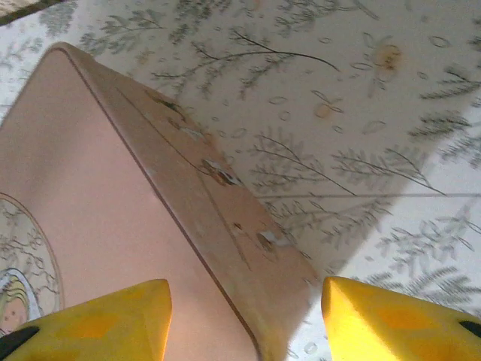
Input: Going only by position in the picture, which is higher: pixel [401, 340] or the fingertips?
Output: The fingertips are higher in the picture.
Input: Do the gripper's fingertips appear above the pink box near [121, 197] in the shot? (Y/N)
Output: N.
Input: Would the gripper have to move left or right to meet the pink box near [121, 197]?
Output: I'd say left.
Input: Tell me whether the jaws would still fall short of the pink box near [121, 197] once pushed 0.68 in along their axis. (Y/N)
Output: Y
